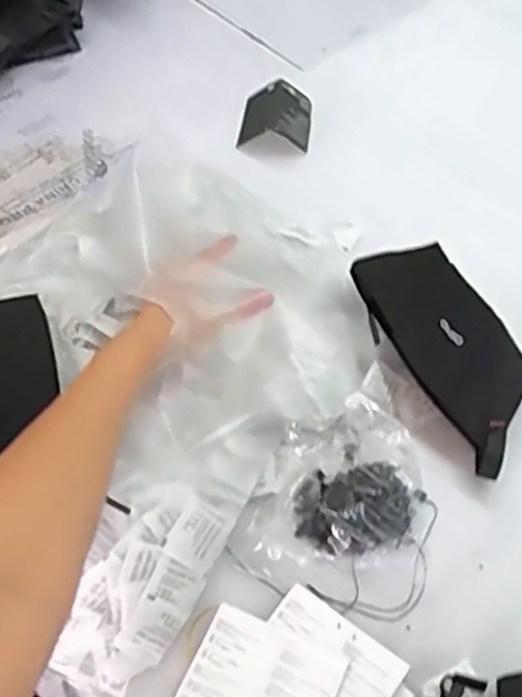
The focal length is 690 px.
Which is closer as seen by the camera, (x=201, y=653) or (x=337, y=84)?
(x=201, y=653)

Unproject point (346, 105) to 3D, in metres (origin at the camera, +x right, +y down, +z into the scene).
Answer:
(0.104, -0.288, 0.843)

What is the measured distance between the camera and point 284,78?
2.806ft

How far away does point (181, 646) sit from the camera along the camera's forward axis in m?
0.489

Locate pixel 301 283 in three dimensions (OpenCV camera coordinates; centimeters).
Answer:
(3.7, -5.6, 61.4)

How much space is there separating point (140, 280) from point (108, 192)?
0.516 feet

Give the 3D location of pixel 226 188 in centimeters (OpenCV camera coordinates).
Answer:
(-3.3, -16.0, 72.2)

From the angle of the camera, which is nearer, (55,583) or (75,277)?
(55,583)

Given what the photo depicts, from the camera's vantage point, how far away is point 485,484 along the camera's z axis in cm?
55.0

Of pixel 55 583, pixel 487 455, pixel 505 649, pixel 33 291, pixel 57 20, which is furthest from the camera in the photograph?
pixel 57 20

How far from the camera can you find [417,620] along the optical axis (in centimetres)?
48.5

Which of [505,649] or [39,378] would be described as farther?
[39,378]

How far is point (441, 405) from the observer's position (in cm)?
57.1

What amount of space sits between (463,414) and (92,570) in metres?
0.311

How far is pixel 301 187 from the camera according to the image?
0.756 meters

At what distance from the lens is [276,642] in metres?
0.478

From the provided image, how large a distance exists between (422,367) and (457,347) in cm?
3.4

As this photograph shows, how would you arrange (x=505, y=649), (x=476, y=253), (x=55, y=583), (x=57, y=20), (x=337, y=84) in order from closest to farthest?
1. (x=55, y=583)
2. (x=505, y=649)
3. (x=476, y=253)
4. (x=337, y=84)
5. (x=57, y=20)

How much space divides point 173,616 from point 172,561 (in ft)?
0.131

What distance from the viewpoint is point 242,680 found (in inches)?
18.31

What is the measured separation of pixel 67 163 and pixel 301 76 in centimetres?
30.2

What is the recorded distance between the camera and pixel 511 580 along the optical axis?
0.504m

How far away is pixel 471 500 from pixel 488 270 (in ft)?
0.802
